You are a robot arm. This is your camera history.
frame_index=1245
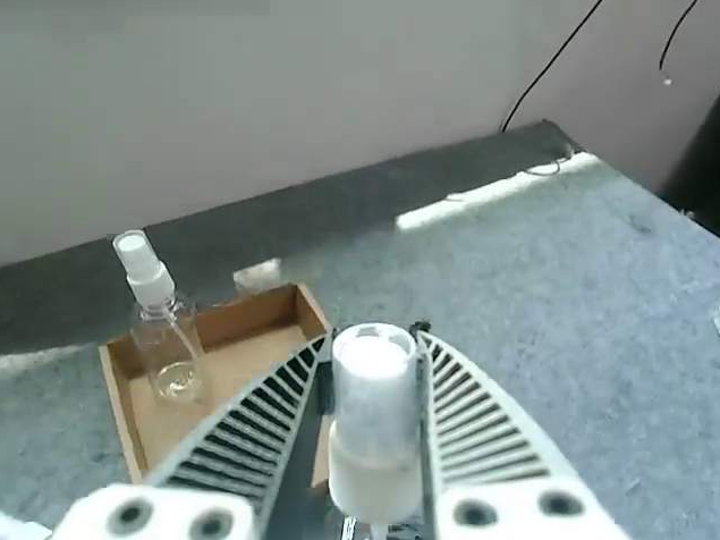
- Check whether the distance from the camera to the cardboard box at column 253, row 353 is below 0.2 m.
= No.
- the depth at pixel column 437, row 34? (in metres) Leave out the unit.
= 0.527
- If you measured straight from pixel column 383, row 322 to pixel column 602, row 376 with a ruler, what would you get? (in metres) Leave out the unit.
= 0.187
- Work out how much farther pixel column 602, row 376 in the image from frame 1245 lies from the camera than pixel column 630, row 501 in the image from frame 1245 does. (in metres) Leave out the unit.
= 0.071
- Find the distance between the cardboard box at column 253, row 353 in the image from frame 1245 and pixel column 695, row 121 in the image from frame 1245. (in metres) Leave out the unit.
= 1.024
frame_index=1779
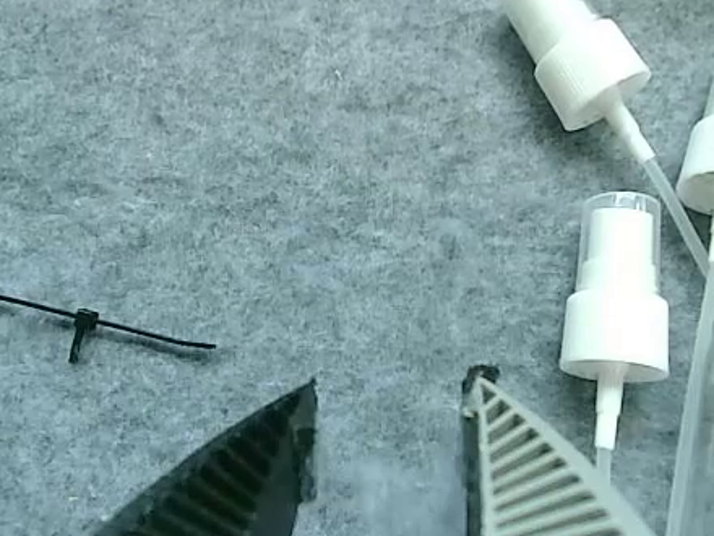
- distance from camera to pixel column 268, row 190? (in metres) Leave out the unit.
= 0.194
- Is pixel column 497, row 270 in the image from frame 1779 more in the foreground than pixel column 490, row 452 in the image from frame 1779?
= No.
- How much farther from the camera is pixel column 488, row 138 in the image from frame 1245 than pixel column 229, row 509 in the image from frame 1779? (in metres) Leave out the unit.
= 0.577
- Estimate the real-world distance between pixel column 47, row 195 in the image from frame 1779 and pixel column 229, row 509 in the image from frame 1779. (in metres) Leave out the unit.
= 0.128
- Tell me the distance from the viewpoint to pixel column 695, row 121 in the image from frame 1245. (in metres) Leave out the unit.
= 1.009
